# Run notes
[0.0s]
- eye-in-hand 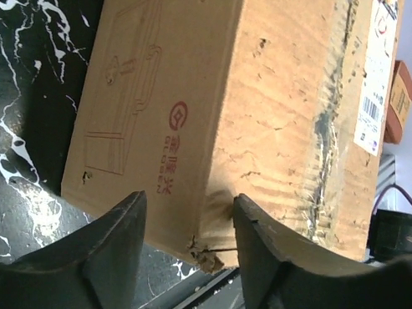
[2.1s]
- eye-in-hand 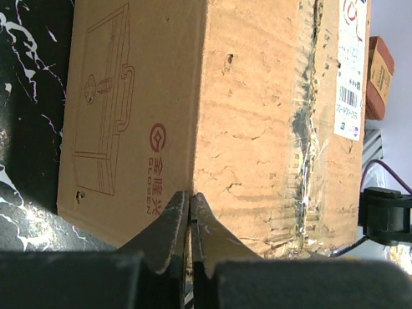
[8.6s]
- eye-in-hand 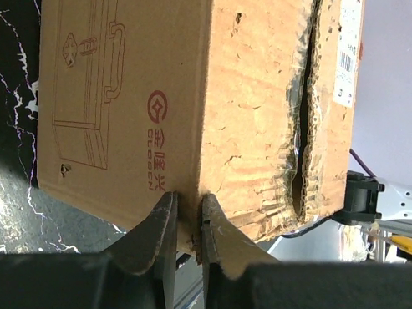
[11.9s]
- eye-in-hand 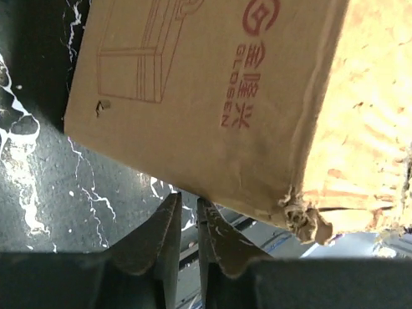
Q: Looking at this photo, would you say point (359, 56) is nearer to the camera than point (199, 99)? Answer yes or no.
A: yes
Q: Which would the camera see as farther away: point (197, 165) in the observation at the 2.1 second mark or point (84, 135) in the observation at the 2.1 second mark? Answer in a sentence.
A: Point (84, 135) in the observation at the 2.1 second mark is more distant.
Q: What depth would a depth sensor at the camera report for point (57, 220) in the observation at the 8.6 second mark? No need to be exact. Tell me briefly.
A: Around 278 millimetres.
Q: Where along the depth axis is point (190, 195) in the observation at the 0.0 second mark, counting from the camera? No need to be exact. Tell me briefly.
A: Looks like 143 millimetres.
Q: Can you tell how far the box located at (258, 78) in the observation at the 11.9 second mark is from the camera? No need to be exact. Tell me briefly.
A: 123 millimetres, roughly.
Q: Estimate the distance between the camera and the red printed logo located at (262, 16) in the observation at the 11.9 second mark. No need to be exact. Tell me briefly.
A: The depth is 125 millimetres.
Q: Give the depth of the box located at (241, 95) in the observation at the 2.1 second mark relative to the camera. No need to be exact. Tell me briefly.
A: Around 165 millimetres.
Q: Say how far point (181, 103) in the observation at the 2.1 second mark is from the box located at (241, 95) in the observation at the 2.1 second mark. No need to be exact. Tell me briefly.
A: I'd say 33 millimetres.
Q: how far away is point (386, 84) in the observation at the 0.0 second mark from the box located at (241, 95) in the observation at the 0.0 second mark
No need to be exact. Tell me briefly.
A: I get 171 millimetres.
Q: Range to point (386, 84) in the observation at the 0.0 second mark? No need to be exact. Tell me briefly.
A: Roughly 262 millimetres from the viewpoint.
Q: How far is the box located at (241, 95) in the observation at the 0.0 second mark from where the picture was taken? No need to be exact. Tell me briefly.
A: 150 millimetres or so.
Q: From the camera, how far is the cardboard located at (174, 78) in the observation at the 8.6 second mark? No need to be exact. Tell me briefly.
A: Around 144 millimetres.
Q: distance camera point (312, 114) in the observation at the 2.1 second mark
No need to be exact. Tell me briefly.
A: I'd say 214 millimetres.
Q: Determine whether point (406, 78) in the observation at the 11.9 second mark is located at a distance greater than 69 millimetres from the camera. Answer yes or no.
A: yes
